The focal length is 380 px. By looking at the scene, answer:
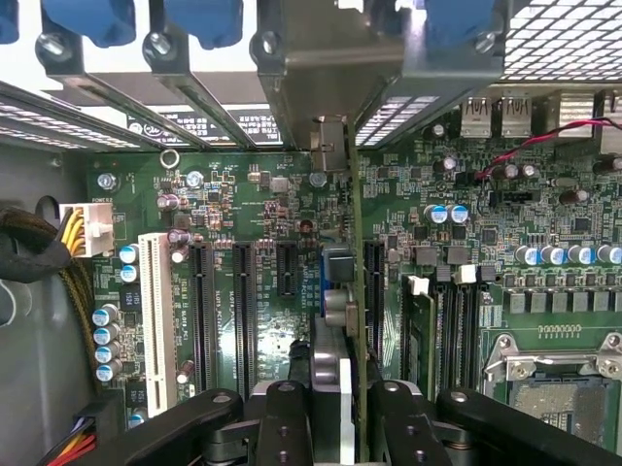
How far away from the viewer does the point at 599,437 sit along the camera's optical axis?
0.195m

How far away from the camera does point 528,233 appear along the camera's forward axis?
186 millimetres

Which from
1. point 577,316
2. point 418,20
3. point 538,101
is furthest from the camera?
point 577,316

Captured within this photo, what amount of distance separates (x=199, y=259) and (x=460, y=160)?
13.2 cm

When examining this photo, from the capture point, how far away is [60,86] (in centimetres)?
8.4

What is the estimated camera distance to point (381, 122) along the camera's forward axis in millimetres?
119

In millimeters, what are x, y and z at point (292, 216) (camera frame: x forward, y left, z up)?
(184, 9, 10)

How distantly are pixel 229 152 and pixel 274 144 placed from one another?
0.023 m

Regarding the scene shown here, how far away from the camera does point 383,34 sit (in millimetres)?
71

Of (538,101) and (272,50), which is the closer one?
(272,50)

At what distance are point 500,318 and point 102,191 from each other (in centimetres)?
20.4

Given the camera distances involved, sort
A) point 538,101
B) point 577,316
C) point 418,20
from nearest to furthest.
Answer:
point 418,20, point 538,101, point 577,316

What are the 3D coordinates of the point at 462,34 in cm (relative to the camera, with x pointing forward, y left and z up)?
(6.7, -2.7, 3.6)

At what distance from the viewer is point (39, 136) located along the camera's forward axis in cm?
13.3

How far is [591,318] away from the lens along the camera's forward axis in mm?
190

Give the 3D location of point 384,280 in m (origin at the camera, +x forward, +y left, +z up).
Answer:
(0.180, -0.035, -0.020)

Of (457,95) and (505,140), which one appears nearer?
(457,95)

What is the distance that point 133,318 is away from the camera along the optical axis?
186 millimetres

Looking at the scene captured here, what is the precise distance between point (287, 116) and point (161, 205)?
0.087m

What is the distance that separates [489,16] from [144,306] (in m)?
0.167

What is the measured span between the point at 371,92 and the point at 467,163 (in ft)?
0.359

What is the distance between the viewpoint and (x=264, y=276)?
186mm

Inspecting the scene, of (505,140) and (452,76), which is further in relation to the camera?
(505,140)
